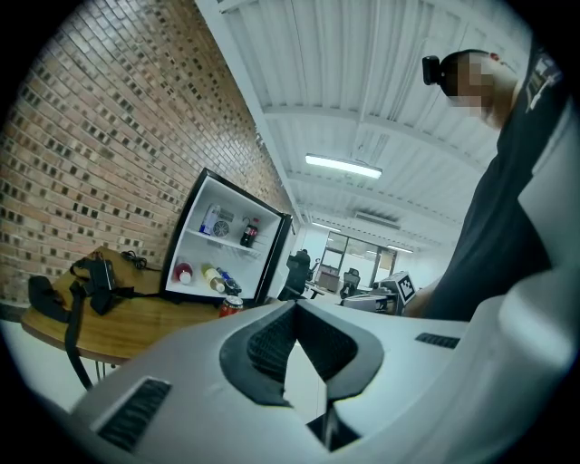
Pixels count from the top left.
the spot at pixel (298, 171) camera range: 3.31 meters
the spot at pixel (313, 236) to the spot at pixel (217, 309) depth separation: 4.29 meters
the spot at pixel (304, 196) distance from viewpoint: 4.29 meters
the spot at pixel (320, 135) range from camera: 2.00 meters
depth at the spot at pixel (381, 206): 3.25 meters
measured depth of the spot at pixel (403, 200): 2.74 meters
